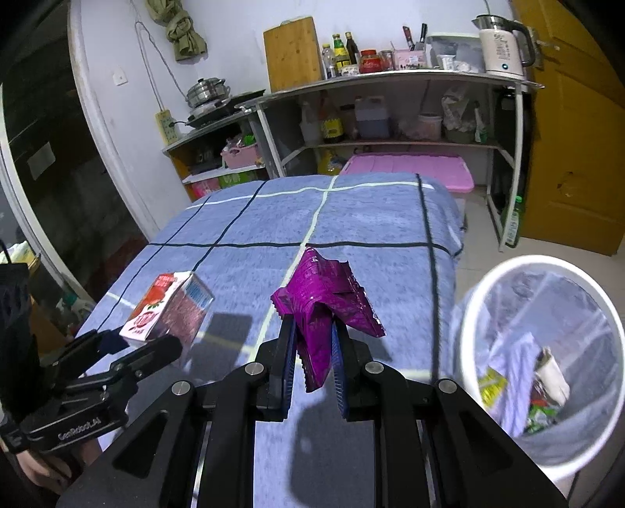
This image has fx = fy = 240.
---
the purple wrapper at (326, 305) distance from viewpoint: 0.118 m
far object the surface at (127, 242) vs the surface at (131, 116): the surface at (127, 242)
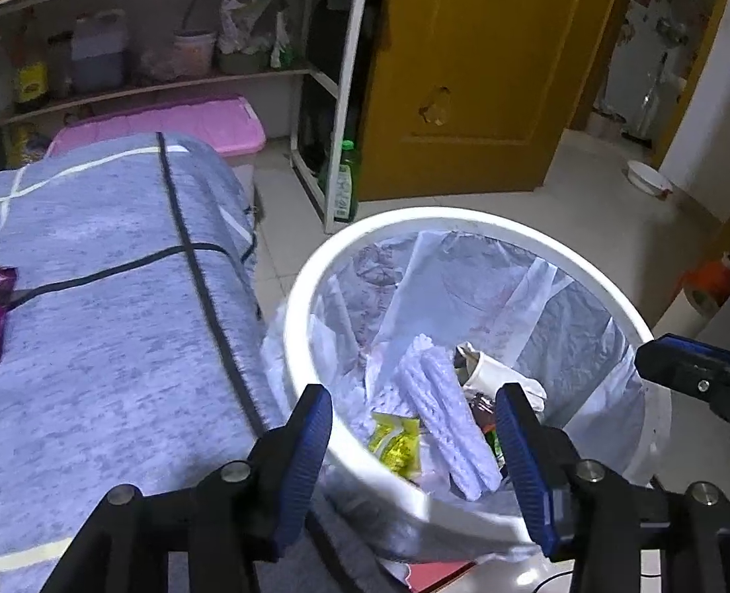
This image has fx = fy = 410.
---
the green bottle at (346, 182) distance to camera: 1.058 m
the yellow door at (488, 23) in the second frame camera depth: 0.935 m
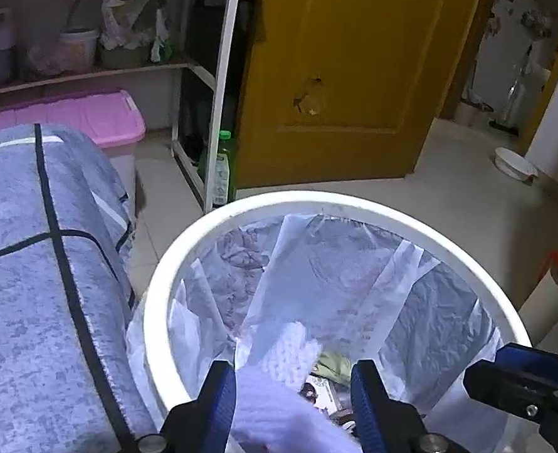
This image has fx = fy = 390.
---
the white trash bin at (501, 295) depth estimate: 0.246 m
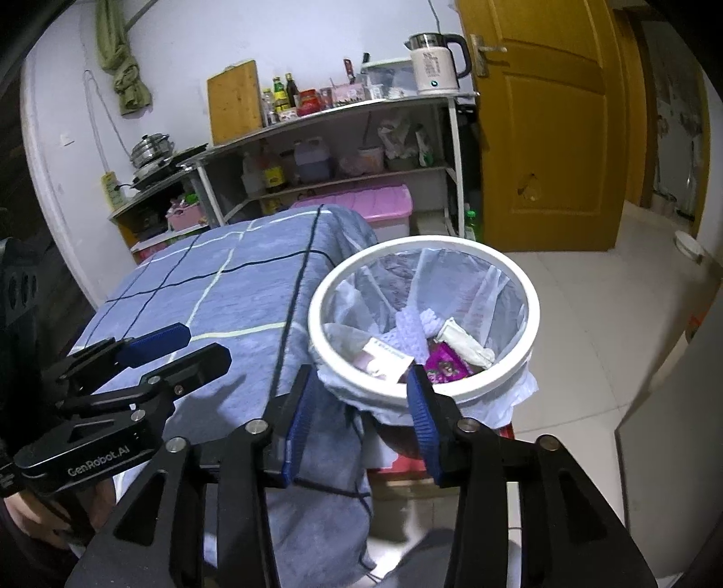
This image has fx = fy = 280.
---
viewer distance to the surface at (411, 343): 0.315 m
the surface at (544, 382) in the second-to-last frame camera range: 0.120 m
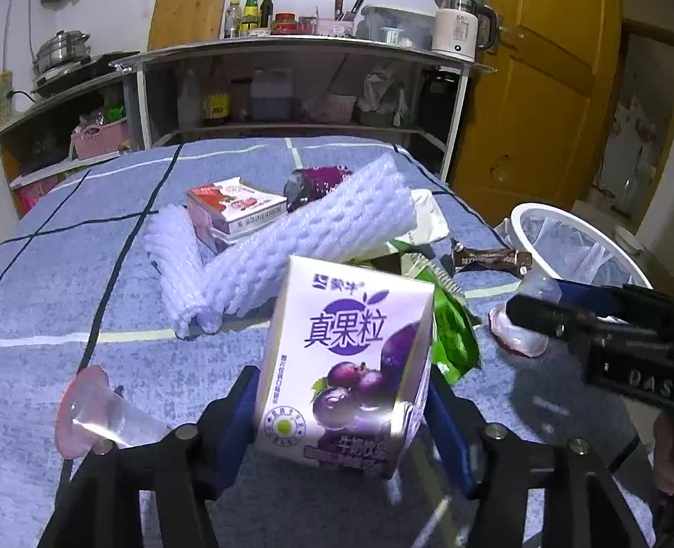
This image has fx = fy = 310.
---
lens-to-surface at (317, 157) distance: 0.378 m
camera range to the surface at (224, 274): 0.141 m
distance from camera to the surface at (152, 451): 0.064 m
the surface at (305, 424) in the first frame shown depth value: 0.152 m
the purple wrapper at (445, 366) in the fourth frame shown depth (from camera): 0.265 m
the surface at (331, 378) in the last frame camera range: 0.096 m
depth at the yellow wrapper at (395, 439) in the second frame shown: 0.244 m
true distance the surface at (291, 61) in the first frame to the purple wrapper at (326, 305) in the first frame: 1.363 m
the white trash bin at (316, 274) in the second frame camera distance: 0.236 m
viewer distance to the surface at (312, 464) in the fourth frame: 0.211 m
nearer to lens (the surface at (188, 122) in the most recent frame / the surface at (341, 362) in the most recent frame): the surface at (341, 362) in the most recent frame
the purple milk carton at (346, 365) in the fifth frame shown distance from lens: 0.097 m
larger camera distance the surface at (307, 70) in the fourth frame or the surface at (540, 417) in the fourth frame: the surface at (307, 70) in the fourth frame
